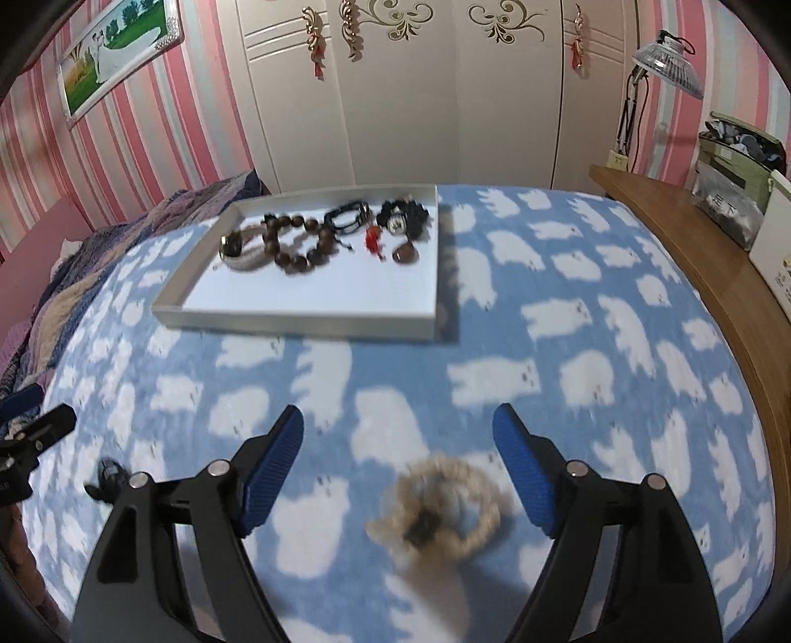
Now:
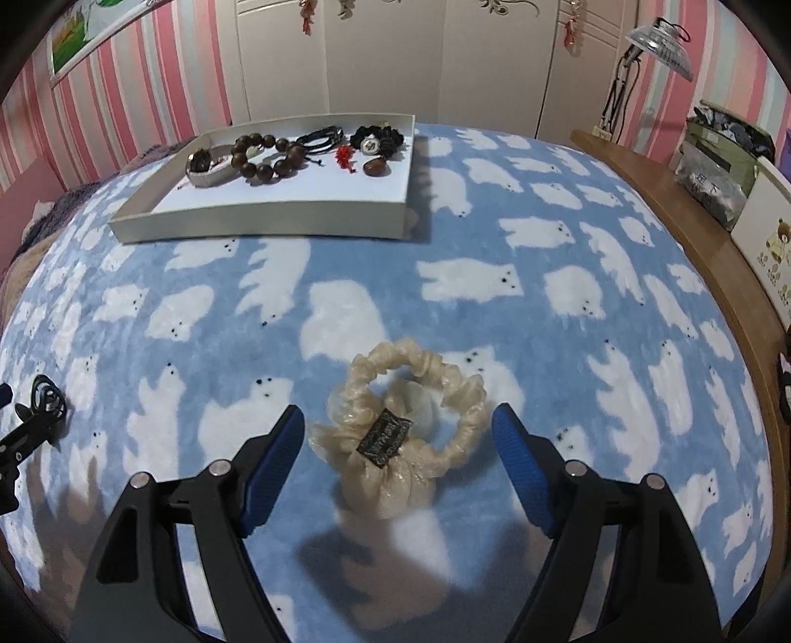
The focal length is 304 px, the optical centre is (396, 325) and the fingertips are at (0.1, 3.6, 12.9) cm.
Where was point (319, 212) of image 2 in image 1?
[357, 320]
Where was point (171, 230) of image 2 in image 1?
[215, 324]
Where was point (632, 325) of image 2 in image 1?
[639, 403]
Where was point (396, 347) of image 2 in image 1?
[431, 461]
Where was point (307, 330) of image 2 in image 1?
[357, 437]
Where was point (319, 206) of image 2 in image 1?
[357, 318]
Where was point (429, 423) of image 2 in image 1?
[457, 512]
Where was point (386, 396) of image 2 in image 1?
[424, 496]
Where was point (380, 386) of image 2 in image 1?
[419, 490]
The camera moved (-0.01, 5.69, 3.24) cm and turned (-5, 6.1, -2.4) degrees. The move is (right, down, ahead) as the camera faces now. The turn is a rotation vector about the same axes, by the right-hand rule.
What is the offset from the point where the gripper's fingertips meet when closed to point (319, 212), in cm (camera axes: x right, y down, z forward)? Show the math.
In image 1: (357, 320)
Lens distortion: too large to triangulate
Depth by eye ≈ 20.6 cm
Right of the camera ≈ -5.6 cm
Down from the camera ≈ -8.2 cm
From the fingertips = (right, down, depth) - fingertips = (-5.6, -8.2, 20.6) - (0.1, 3.6, 12.9) = (-5.7, -11.8, 7.7) cm
Between the fingers? no
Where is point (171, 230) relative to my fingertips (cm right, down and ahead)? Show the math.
In image 1: (215, 324)
Lens distortion: too large to triangulate
Depth by eye ≈ 21.8 cm
Right of the camera ≈ -21.2 cm
Down from the camera ≈ -9.0 cm
From the fingertips = (right, down, depth) - fingertips = (-21.2, -9.0, 21.8) - (0.1, 3.6, 12.9) = (-21.3, -12.6, 8.9) cm
Between the fingers? no
